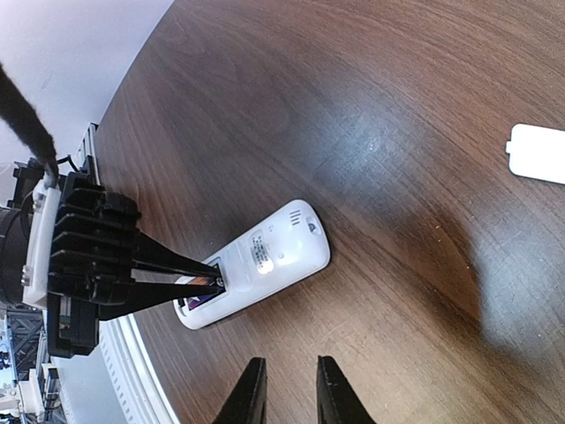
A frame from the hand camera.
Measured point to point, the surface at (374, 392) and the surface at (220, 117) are 9.8 inches apart.
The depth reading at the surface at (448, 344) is 5.0 inches.
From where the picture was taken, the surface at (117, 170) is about 15.5 inches away.
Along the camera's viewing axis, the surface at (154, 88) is 14.7 inches out.
